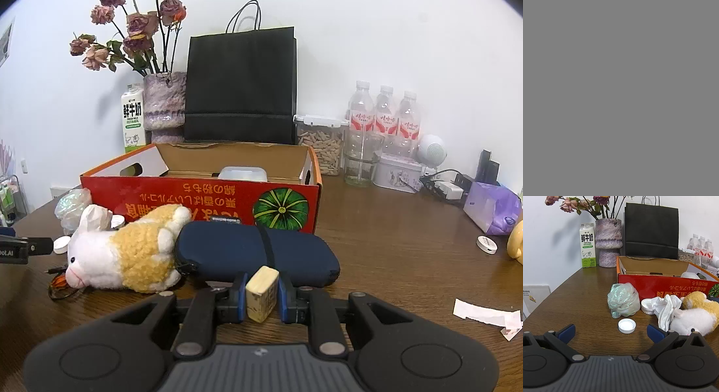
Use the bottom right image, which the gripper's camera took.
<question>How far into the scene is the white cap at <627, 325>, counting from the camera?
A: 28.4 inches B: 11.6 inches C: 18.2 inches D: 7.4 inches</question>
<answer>D: 7.4 inches</answer>
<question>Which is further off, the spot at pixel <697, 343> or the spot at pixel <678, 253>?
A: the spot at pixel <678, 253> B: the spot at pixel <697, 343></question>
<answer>A: the spot at pixel <678, 253></answer>
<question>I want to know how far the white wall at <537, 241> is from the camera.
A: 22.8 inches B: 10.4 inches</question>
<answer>A: 22.8 inches</answer>
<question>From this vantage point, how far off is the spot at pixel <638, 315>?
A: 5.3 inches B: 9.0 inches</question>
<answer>B: 9.0 inches</answer>
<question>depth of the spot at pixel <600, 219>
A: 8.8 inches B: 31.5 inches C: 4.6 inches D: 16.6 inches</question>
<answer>D: 16.6 inches</answer>
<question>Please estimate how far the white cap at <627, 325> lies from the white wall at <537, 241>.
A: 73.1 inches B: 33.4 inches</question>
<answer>B: 33.4 inches</answer>
